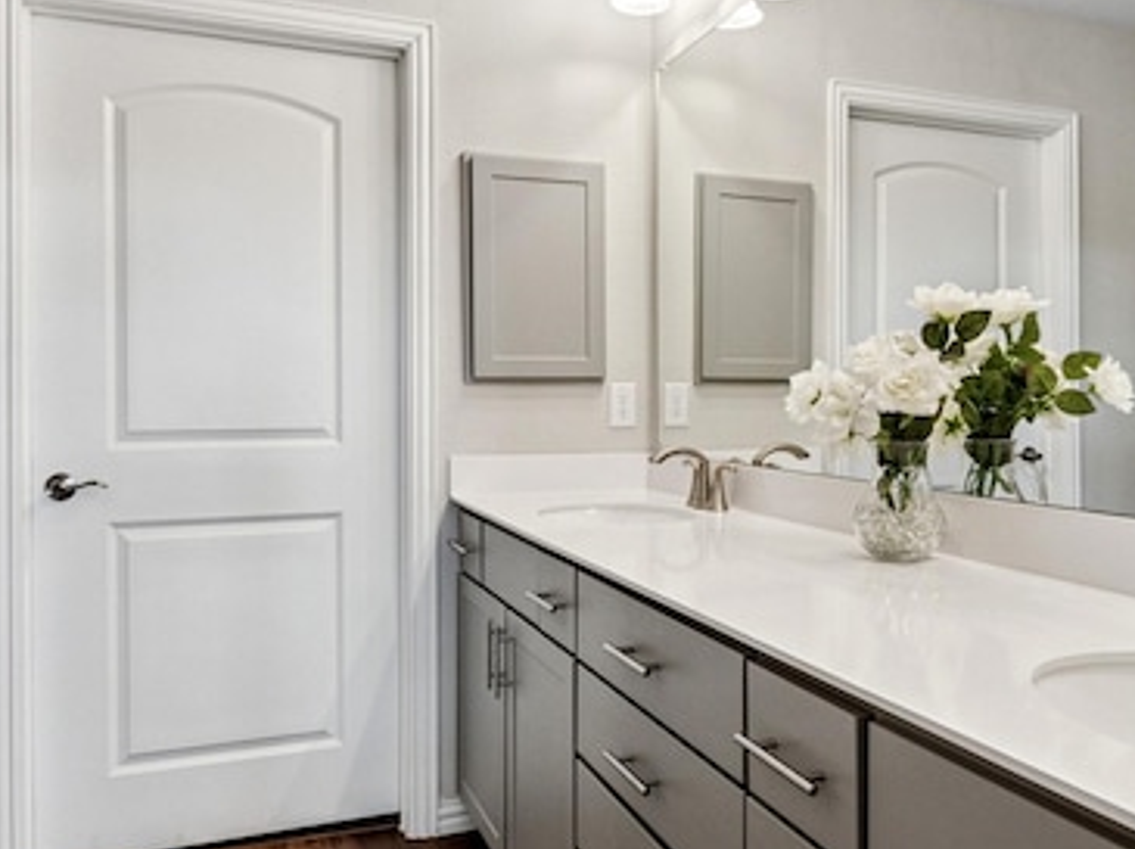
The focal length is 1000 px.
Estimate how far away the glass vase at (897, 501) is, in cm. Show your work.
Endpoints: (897, 440), (897, 563)
Actual span ~ 19.6 cm
Apparent span = 563 - 440 = 123 px
Depth = focal length * actual span / apparent span = 1000 * 19.6 / 123 = 159.3 cm
